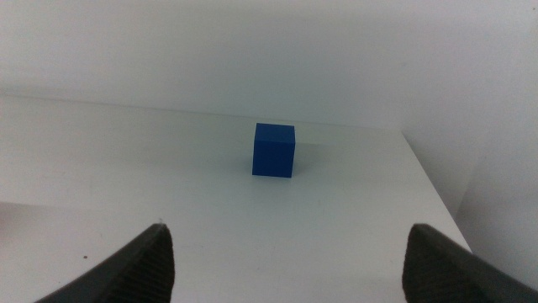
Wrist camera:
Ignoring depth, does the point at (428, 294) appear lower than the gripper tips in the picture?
yes

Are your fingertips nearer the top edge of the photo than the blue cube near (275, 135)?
no

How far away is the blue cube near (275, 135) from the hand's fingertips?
around 0.361 meters

